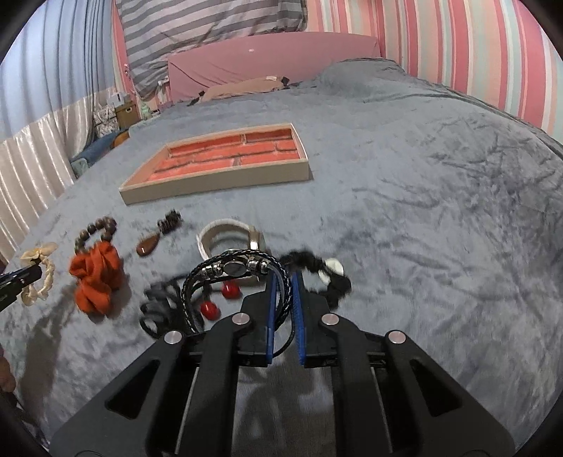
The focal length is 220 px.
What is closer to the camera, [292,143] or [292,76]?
[292,143]

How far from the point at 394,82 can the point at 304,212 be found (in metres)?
0.806

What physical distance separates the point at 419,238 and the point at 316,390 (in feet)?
0.632

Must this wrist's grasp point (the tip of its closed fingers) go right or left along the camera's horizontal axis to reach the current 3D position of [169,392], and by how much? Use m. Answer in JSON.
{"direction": "left", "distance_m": 0.032}

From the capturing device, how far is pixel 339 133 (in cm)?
49.7

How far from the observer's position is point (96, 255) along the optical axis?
0.157 meters

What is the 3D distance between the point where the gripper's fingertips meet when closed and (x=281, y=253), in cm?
9.2

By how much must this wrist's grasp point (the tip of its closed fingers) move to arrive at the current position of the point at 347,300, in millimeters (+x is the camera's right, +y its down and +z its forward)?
(55, 30, 45)

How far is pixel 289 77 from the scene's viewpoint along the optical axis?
158.2 cm

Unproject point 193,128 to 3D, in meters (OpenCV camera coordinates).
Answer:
(-0.337, -0.366, 0.726)

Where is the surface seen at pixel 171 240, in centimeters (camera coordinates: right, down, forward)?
(-13.4, 2.1, 24.1)

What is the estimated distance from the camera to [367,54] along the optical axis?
4.635 feet

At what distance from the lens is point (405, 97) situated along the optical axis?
1.758ft

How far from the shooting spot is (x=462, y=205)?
237mm

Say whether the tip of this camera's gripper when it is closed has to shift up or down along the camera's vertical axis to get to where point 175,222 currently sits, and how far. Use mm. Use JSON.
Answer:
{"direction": "up", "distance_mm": 38}

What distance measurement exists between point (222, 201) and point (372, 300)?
22.8 cm

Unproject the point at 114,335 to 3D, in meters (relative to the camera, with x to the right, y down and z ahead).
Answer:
(-0.163, 0.108, 0.143)

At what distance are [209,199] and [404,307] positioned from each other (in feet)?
0.929

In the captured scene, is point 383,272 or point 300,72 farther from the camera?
point 300,72

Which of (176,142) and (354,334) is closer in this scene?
(354,334)

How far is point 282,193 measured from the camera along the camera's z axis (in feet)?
0.993

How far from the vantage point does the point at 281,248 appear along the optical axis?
8.93 inches

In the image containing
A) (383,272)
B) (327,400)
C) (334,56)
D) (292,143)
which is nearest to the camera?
(327,400)

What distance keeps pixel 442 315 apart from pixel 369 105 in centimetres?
77.3

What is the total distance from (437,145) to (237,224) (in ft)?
1.369

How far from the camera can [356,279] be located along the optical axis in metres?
0.190

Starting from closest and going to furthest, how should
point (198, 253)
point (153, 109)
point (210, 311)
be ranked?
point (210, 311), point (198, 253), point (153, 109)
